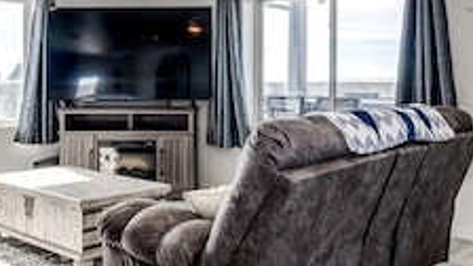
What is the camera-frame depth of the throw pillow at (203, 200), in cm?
206.8
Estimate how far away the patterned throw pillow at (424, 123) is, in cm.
249.2
